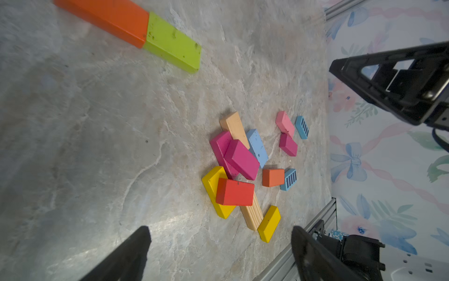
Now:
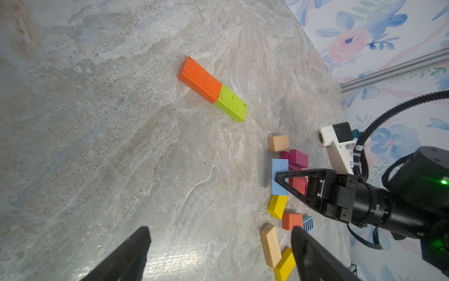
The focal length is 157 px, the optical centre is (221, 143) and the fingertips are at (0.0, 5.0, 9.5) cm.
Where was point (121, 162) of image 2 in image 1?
out of view
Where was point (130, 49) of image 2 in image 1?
out of view
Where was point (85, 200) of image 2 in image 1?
out of view
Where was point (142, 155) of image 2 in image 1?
[17, 154]
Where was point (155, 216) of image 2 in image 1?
[78, 233]
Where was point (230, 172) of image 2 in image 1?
[190, 145]
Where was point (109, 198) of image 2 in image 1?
out of view
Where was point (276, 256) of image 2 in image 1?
[257, 219]
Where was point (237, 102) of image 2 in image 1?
[182, 43]
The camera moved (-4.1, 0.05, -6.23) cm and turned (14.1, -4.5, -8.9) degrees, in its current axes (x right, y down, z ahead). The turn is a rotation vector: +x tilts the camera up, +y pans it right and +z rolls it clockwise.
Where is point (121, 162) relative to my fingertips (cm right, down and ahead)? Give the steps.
Same point in image 1: out of view, so can't triangulate
Estimated depth: about 16.1 cm
Right of the camera: about -10.2 cm
Down from the camera: about 1.8 cm
Offset = (right, down, depth) - fingertips = (-10.2, 1.8, 16.1) - (0.0, 5.0, 9.5) = (-10.2, -3.2, 6.6) cm
Between the fingers? no
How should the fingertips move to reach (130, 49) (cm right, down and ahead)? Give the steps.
Same point in image 1: out of view, so can't triangulate
Estimated depth: about 17.8 cm
Right of the camera: about -10.3 cm
Down from the camera: about -9.9 cm
Offset = (right, down, depth) - fingertips = (-10.3, -9.9, 17.8) - (0.0, 5.0, 9.5) = (-10.3, -14.9, 8.3) cm
Between the fingers? no
